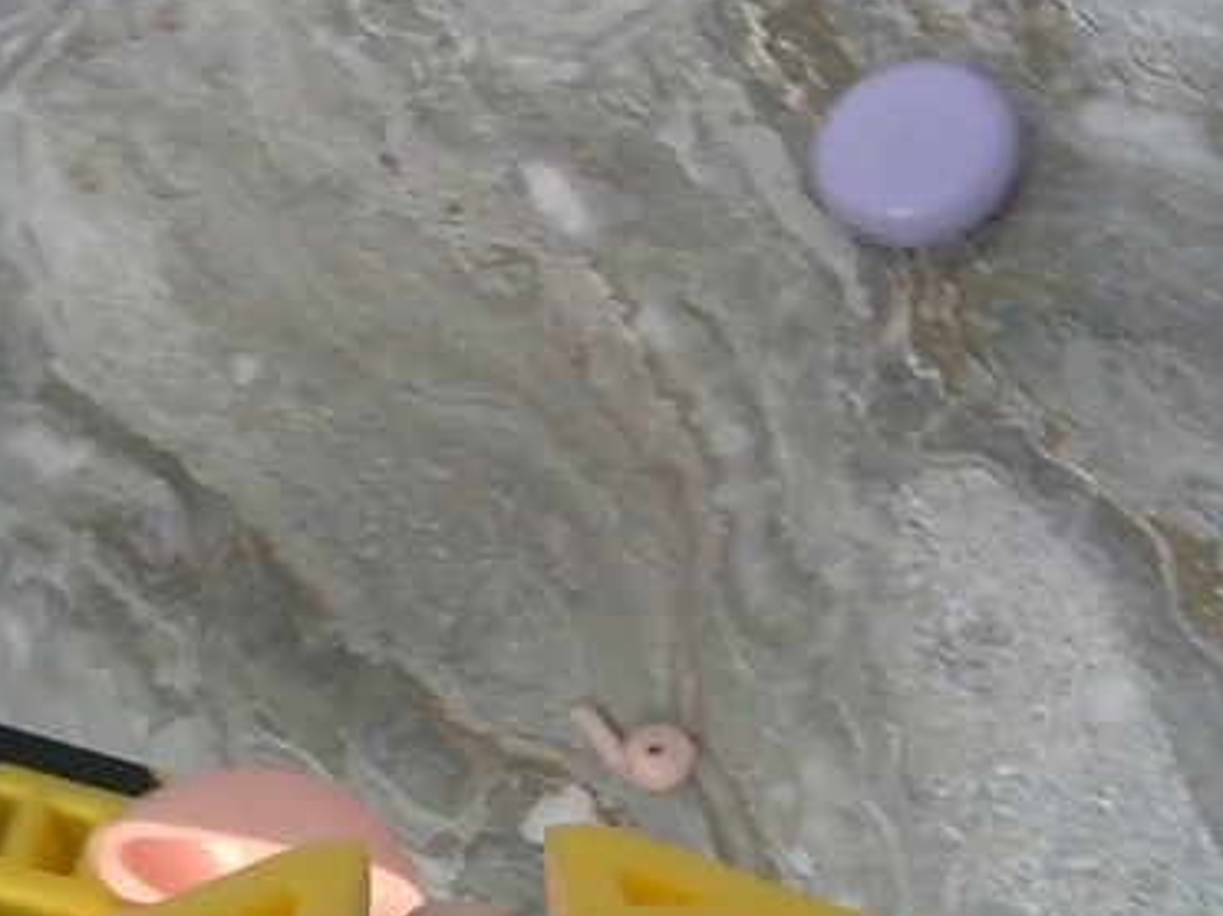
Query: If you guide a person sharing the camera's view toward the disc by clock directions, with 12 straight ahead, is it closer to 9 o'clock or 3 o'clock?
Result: 3 o'clock
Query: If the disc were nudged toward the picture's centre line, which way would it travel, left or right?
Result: left
